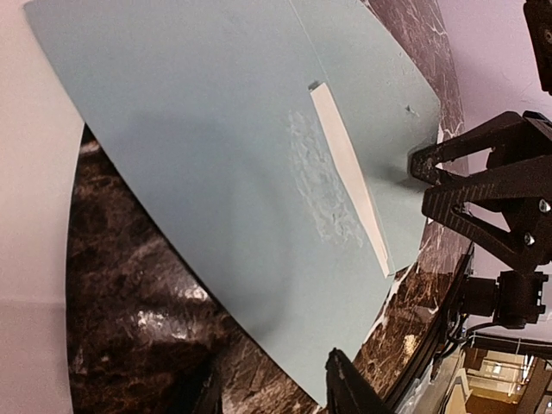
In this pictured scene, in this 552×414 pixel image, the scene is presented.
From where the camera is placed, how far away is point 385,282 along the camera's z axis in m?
0.190

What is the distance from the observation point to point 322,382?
143 millimetres

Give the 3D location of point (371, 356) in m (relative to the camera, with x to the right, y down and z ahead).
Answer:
(0.074, 0.107, 0.186)

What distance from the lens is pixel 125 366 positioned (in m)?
0.073

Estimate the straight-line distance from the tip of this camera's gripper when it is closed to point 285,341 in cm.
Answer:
2.9

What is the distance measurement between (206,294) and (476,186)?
12.5 centimetres

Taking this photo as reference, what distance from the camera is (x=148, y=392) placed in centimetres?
7.7

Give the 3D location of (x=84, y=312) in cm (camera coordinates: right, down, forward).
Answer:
(-4.9, 2.8, 6.6)

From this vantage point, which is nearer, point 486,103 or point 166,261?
point 166,261

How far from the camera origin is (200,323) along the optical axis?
9.2 centimetres

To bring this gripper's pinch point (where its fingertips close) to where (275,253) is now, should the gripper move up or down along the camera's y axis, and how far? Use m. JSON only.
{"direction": "up", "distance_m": 0.036}

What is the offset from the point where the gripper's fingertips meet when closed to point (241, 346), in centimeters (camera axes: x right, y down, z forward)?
(-1.3, -0.1, 1.2)

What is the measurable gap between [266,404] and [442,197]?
0.126 meters

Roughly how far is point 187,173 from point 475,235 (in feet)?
0.454

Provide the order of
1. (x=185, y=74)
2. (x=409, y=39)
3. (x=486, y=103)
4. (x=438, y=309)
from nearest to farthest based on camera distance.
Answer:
(x=185, y=74), (x=409, y=39), (x=438, y=309), (x=486, y=103)

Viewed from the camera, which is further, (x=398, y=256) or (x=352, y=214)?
(x=398, y=256)

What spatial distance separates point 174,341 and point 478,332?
0.797 metres

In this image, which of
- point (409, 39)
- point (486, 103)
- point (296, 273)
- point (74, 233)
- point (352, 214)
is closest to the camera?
point (74, 233)

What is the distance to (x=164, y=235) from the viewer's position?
0.273ft

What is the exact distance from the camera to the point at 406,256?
0.718 ft

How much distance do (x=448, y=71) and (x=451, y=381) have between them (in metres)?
0.677

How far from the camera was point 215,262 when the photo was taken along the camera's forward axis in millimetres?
96

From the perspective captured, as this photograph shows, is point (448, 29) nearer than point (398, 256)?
No

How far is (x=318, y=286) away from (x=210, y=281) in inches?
2.41

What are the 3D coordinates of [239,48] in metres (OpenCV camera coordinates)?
(-0.011, -0.060, 0.100)

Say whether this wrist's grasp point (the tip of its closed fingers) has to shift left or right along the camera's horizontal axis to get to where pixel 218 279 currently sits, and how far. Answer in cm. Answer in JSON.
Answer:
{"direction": "left", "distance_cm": 1.9}

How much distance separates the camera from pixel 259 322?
110mm
